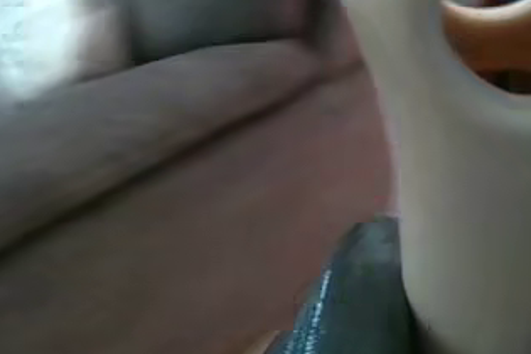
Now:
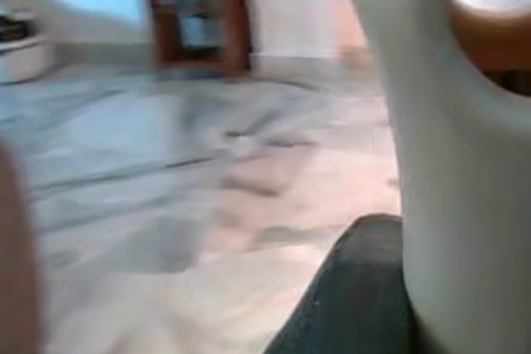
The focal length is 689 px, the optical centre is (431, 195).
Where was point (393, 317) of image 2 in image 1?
on the gripper
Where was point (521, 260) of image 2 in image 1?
on the gripper
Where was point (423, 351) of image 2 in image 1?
on the gripper
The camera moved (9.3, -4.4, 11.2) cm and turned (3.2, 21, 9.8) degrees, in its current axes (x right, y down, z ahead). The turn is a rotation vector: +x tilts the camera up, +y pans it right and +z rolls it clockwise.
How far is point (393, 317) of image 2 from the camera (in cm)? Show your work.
In image 1: it moves with the camera, so can't triangulate
Depth by eye ≈ 6.7 cm
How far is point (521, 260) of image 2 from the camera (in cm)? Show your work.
In image 1: it moves with the camera, so can't triangulate
Depth by eye ≈ 6.2 cm
